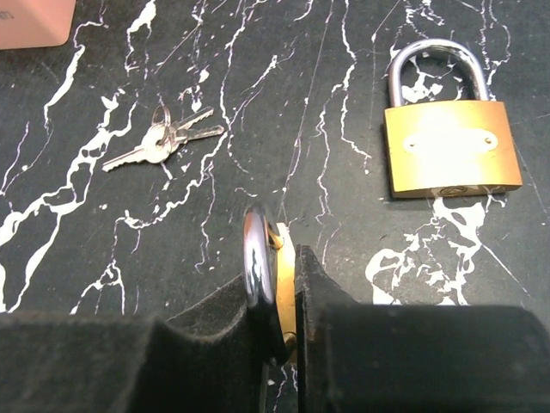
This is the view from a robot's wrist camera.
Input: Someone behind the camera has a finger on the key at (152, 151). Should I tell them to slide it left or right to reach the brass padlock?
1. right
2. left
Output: 1. right
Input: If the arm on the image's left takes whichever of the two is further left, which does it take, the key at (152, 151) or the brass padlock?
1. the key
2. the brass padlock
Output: 1. the key
